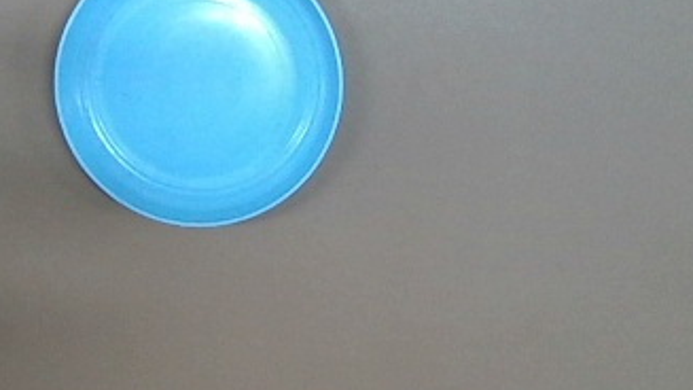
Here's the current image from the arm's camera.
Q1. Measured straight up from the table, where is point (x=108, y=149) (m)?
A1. roughly 0.015 m

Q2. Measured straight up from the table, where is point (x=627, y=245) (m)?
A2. roughly 0.000 m

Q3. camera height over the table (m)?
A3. roughly 0.579 m

